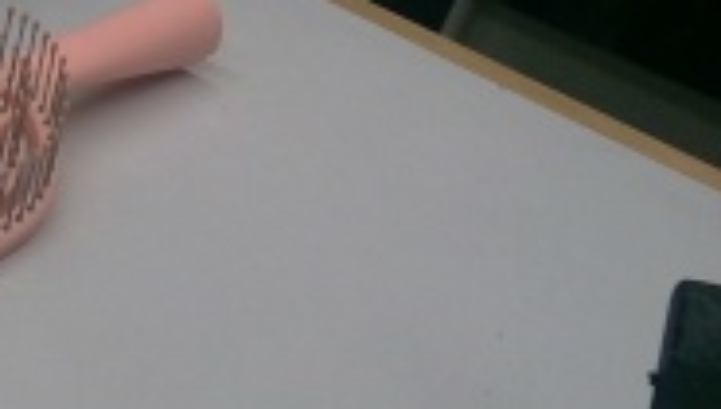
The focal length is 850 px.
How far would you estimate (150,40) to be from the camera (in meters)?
0.280

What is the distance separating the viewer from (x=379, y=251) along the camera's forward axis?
0.270 m

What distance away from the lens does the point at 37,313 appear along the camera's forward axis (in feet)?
0.616

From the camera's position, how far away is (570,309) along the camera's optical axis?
0.284 meters

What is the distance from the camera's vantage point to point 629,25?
1737mm

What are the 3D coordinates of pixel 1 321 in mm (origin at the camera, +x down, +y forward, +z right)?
(26, 181, -81)

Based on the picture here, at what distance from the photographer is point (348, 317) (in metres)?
0.234

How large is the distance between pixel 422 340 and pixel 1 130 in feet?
0.411

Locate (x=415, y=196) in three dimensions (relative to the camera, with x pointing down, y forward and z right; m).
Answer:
(-0.002, 0.308, 0.018)

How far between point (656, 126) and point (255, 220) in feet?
5.320

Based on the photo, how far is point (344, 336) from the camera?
8.92 inches

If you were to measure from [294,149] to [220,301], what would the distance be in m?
0.097

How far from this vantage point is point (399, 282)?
0.259m

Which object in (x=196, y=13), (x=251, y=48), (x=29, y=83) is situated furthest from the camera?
(x=251, y=48)

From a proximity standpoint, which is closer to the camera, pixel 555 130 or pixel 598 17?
pixel 555 130

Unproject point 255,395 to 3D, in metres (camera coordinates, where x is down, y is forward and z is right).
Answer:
(0.045, 0.195, -0.025)

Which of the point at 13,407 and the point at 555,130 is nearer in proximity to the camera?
the point at 13,407

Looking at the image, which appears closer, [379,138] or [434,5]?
[379,138]

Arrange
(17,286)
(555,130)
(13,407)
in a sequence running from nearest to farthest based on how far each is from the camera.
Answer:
(13,407), (17,286), (555,130)

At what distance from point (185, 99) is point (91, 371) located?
14.6cm

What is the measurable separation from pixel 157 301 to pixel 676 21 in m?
1.666

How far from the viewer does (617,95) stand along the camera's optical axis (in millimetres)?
1766

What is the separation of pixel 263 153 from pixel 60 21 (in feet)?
0.332
